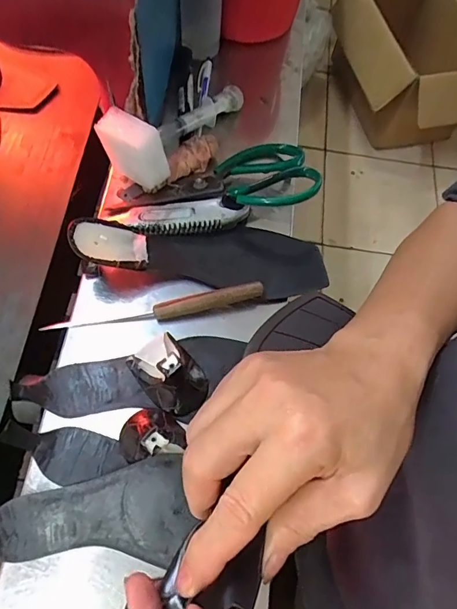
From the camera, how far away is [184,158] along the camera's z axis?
45.1cm

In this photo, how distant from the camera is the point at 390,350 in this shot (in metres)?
0.23

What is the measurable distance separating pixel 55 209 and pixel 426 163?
1.52m

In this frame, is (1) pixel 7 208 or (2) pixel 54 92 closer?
(1) pixel 7 208

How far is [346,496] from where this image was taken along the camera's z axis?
0.19 m

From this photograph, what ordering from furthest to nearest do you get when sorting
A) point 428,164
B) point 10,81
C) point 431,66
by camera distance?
point 431,66 → point 428,164 → point 10,81

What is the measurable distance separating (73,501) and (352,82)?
1841 mm

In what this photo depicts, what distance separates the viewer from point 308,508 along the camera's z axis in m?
0.20

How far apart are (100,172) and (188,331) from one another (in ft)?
0.80

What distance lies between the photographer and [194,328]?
1.316ft

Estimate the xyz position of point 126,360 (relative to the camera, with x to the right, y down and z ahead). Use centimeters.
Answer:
(-8.8, 4.8, 37.4)

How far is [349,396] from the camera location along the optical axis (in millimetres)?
191

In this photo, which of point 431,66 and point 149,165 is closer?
point 149,165

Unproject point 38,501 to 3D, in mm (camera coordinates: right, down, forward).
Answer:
(-143, 148, 326)

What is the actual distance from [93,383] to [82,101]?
0.36 metres

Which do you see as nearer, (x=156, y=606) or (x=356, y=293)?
(x=156, y=606)

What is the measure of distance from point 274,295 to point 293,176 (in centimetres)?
13.4

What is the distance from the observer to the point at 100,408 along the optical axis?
35.9 centimetres

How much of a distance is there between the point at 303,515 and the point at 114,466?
0.19 m

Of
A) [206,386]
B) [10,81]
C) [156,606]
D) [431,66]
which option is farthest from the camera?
[431,66]

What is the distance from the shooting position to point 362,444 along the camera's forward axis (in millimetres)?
184

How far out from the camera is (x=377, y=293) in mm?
283

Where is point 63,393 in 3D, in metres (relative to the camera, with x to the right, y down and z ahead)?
(-0.136, 0.073, 0.359)
